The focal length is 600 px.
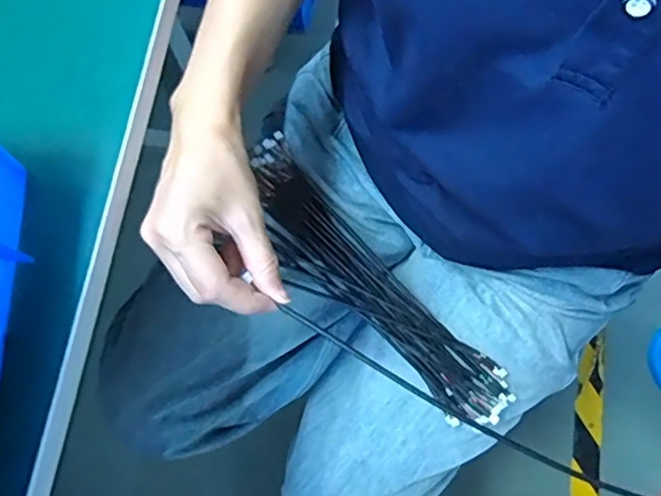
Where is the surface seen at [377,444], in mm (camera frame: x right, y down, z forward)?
(40, 165, 504)

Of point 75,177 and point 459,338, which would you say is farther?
point 459,338

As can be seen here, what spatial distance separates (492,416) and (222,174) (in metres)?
0.297

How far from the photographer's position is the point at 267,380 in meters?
0.507

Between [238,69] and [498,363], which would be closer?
[238,69]

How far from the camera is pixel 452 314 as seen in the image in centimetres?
50.1

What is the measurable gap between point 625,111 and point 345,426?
1.168 ft

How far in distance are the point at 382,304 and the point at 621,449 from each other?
0.626m

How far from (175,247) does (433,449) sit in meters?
0.304

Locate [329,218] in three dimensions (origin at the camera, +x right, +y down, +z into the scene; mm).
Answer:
(-1, -24, 500)

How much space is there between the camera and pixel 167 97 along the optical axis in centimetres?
36.1

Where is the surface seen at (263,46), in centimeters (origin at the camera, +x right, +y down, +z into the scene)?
(-4.0, -12.0, 36.0)

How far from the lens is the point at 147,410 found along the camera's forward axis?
1.536 feet

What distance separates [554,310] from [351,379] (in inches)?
7.31

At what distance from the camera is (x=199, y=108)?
0.344 m

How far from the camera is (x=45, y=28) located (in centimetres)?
35.1

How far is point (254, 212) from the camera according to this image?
0.337 m

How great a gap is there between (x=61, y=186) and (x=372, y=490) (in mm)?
347

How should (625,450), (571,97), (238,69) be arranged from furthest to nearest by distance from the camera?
(625,450) > (238,69) > (571,97)

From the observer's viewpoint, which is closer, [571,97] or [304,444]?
[571,97]

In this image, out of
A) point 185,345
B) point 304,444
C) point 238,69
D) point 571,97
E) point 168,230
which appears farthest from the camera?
point 304,444

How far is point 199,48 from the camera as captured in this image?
356 millimetres

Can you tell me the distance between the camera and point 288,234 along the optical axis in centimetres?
48.6
